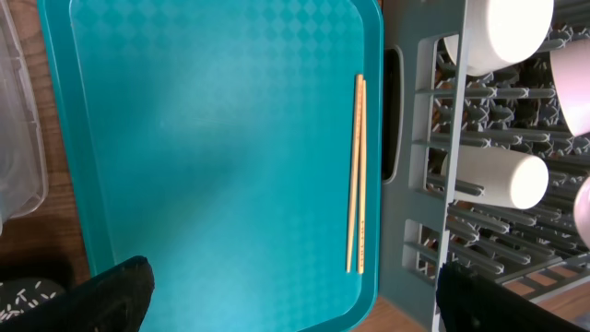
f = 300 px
Prompt: From the tips of the fingers, how far forward along the approach axis is the wooden chopstick located at (359, 77)? Tell me briefly.
Response: The wooden chopstick located at (359, 77): 27.5 cm.

Prompt: Does reaching the wooden chopstick located at (359, 77) mean moving the hand left or right? Tell me briefly.
Response: Confirmed: right.

Prompt: Quick one: in the hand's frame, is the wooden chopstick located at (359, 77) up or down from the tool line, and how far? Tell me briefly.
Response: 1.6 cm up in the wrist view.

